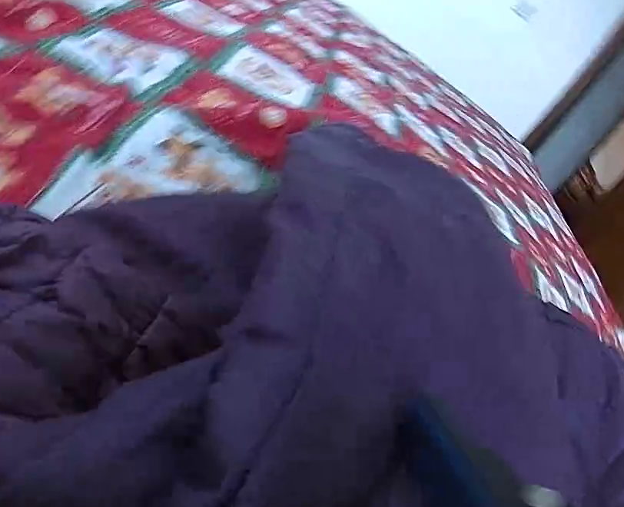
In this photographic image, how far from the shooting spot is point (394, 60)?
35.95 inches

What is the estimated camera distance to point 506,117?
213.3 cm

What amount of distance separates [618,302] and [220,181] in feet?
8.205

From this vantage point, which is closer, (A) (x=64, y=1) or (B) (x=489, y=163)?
(A) (x=64, y=1)

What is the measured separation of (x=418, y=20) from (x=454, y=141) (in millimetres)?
1553

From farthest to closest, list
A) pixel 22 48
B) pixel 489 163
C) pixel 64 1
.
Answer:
1. pixel 489 163
2. pixel 64 1
3. pixel 22 48

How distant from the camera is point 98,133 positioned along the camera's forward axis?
206mm

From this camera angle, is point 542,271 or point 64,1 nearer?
point 64,1

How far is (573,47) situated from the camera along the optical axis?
6.164ft

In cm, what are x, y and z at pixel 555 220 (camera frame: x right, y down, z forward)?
(44.5, -6.0, 77.8)

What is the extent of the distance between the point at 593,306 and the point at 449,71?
1.738m

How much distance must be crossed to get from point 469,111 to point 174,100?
36.03 inches

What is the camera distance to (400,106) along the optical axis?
1.946 feet

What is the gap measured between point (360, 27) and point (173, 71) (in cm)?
87.6

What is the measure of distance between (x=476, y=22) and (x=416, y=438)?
2216 mm

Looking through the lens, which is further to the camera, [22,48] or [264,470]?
[22,48]

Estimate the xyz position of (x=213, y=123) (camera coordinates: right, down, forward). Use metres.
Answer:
(-0.057, -0.079, 0.273)

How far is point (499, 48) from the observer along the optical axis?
1.943 metres

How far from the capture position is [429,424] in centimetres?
10.3

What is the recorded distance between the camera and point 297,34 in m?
0.570

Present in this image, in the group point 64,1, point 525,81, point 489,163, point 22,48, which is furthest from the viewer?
point 525,81

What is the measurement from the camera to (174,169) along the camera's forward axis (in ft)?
0.719

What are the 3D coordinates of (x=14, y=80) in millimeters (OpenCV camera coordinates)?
(-148, -92, 196)
